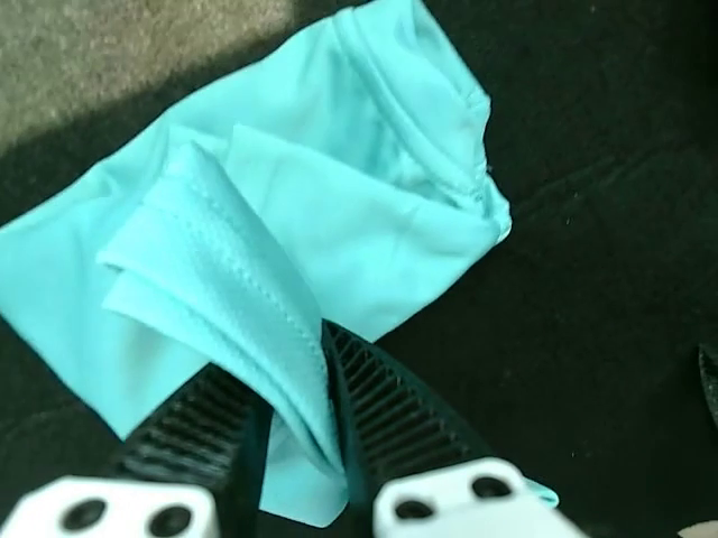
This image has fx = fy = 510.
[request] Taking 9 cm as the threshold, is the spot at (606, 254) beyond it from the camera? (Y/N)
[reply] Y
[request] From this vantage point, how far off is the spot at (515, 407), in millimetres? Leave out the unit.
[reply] 202
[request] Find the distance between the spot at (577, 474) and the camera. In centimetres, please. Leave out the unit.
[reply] 20.8
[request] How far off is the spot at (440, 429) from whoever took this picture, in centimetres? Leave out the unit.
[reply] 9.3
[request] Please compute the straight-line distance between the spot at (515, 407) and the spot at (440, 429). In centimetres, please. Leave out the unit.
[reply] 12.2
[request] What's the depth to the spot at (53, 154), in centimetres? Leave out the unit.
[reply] 18.1
